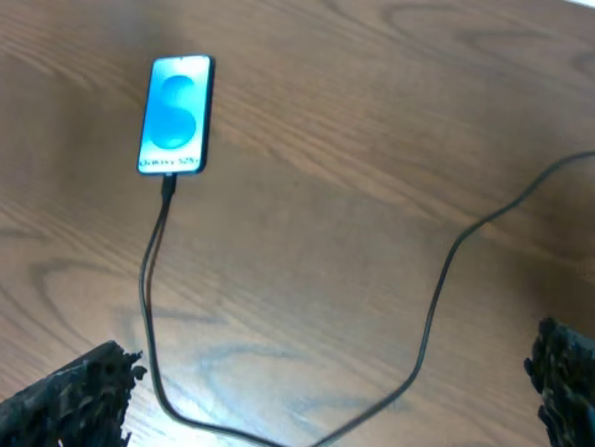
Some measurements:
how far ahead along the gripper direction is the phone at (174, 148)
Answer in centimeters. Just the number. 37.2
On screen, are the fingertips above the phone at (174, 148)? no
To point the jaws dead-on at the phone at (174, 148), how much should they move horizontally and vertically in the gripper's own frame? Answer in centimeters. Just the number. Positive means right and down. -16.4, 4.2
